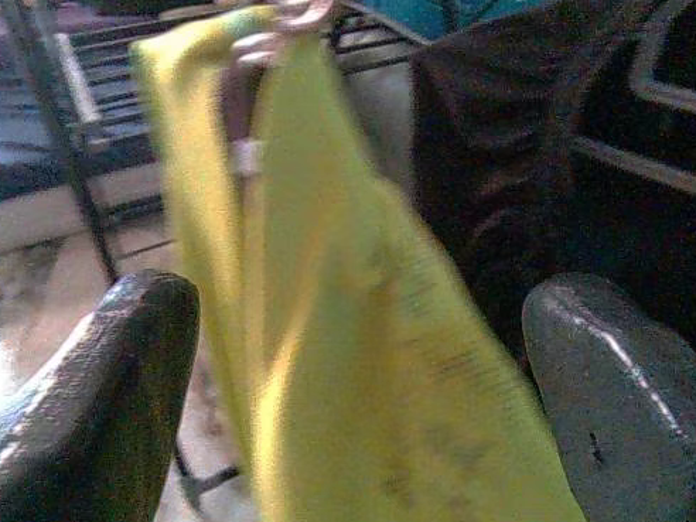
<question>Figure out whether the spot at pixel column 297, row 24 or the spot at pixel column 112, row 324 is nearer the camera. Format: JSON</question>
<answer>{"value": "spot at pixel column 112, row 324"}</answer>
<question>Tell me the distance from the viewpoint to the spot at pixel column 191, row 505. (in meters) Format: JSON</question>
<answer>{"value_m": 0.821}</answer>
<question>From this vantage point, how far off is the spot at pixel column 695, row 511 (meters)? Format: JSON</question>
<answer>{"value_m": 0.059}</answer>
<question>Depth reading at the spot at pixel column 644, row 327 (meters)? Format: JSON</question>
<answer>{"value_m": 0.077}</answer>
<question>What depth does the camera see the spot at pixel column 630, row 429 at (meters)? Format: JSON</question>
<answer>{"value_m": 0.070}</answer>
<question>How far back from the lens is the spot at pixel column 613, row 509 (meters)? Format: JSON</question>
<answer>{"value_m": 0.074}</answer>
